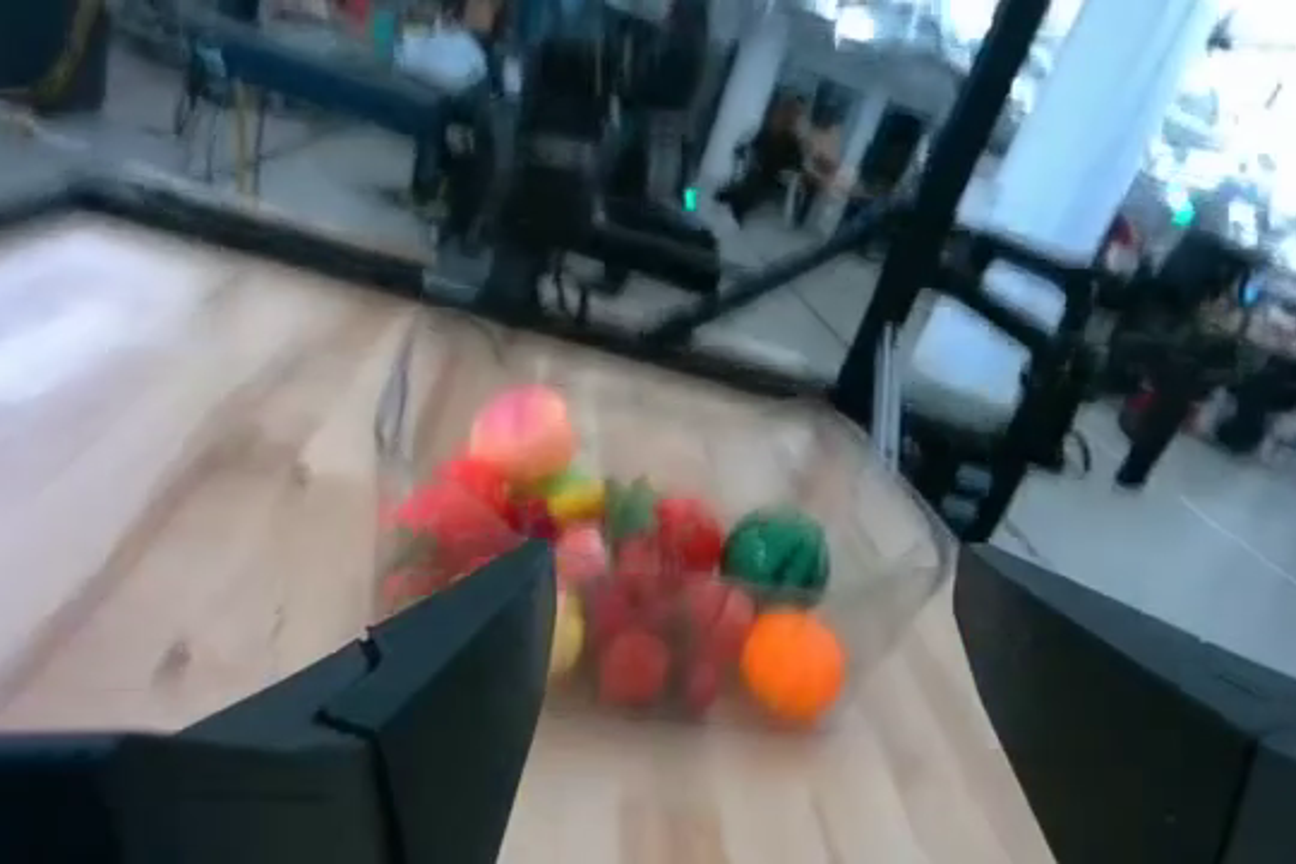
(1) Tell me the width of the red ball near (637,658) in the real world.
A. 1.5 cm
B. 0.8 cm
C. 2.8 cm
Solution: C.
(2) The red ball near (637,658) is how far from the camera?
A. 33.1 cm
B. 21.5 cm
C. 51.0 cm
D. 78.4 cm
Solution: A.
